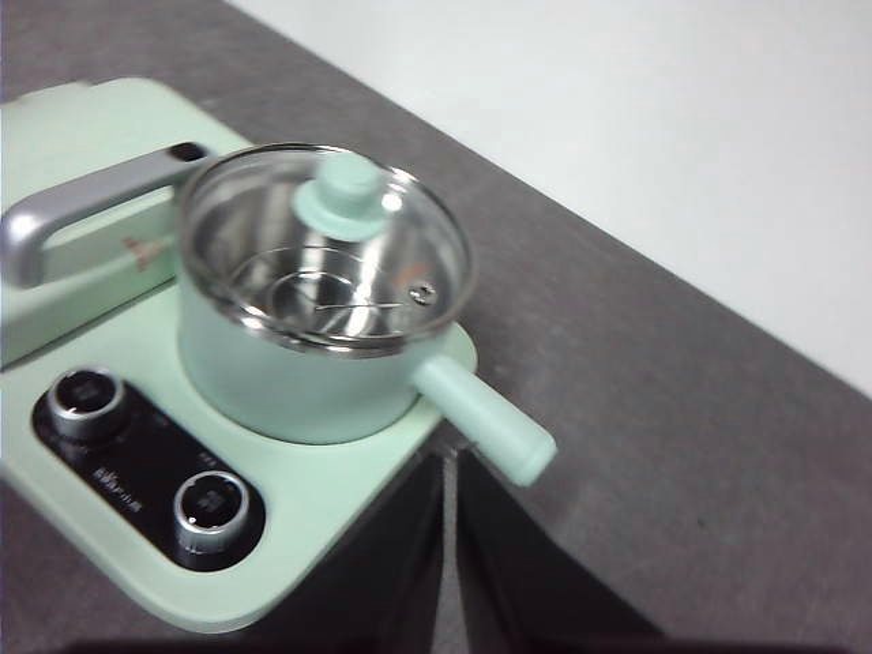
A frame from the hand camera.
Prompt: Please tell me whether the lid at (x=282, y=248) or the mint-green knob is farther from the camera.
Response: the lid

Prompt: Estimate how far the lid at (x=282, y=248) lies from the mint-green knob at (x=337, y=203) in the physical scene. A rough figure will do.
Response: 3 inches

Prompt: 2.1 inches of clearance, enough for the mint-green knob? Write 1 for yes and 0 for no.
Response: 1

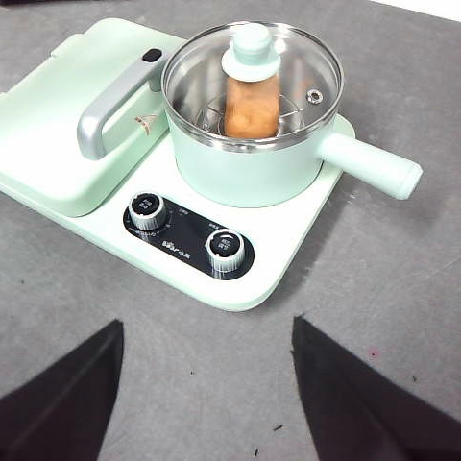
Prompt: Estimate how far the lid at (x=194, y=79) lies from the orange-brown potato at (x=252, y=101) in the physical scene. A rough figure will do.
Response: 3 inches

